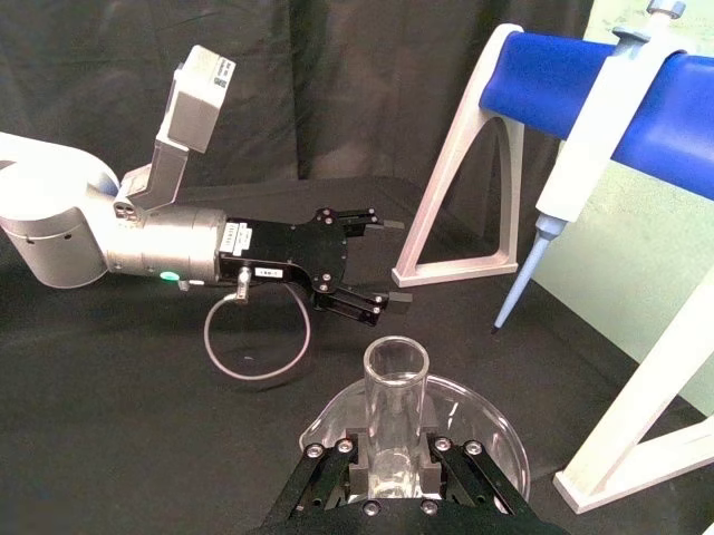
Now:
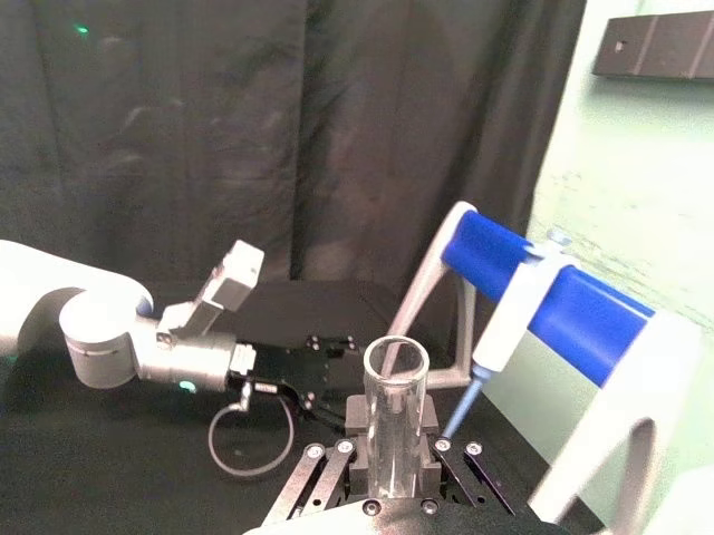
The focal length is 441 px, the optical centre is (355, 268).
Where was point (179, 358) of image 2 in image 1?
[150, 240]
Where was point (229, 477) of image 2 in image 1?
[238, 384]
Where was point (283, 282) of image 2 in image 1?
[292, 181]
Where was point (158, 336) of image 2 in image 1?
[117, 209]
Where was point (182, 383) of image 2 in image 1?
[163, 275]
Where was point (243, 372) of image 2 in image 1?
[237, 253]
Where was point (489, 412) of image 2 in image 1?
[543, 298]
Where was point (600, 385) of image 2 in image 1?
out of view
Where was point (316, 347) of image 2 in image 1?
[329, 221]
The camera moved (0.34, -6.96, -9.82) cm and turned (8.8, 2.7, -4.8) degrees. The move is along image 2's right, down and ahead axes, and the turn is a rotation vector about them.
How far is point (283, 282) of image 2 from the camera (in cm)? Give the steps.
Same point in image 1: (292, 181)
Lens distortion: small
Corrected for the turn = (292, 181) rotated by (-8.8, -2.7, 4.8) degrees = (277, 244)
Disparity in y = 244 − 282 = -38 px
Pixels from centre = 244 − 268 = -24 px
Depth = (focal length × move down − pixels from centre × move ahead) ÷ disparity = (441 × (-6.96) − (-24) × (-9.82)) ÷ (-38) = (-3069.36 − 235.68) ÷ (-38) = -3305.04 ÷ (-38) = 87.0 cm
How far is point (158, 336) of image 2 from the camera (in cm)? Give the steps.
Same point in image 1: (117, 209)
Lens distortion: small
Corrected for the turn = (117, 209) rotated by (-8.8, -2.7, 4.8) degrees = (96, 256)
Disparity in y = 256 − 336 = -80 px
Pixels from centre = 256 − 268 = -12 px
Depth = (focal length × move down − pixels from centre × move ahead) ÷ disparity = (441 × (-6.96) − (-12) × (-9.82)) ÷ (-80) = (-3069.36 − 117.84) ÷ (-80) = -3187.2 ÷ (-80) = 39.8 cm
